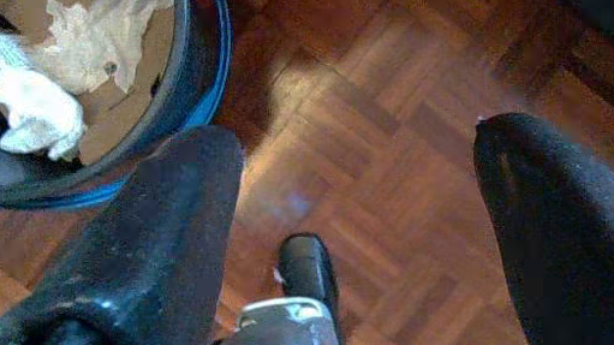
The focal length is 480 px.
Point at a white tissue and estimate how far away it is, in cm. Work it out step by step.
Position in the image: (45, 116)
Edge pixels: (25, 152), (40, 73)
Size in pixels = sqrt((40 - 25)**2 + (152 - 73)**2) = 80 px
Physical size ~ 8.0 cm
Depth = focal length * physical size / size in pixels = 480 * 8.0 / 80 = 48.0 cm
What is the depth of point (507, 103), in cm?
65.3
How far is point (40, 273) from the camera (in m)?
0.647
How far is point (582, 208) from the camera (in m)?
0.065
